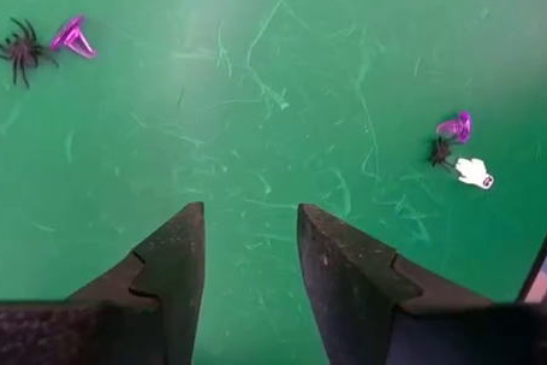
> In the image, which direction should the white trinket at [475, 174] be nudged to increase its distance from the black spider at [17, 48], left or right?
right
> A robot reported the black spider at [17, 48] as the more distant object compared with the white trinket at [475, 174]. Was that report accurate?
no
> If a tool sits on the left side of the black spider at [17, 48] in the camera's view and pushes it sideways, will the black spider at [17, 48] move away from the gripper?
no
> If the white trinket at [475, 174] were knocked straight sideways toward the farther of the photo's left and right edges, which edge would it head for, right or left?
left
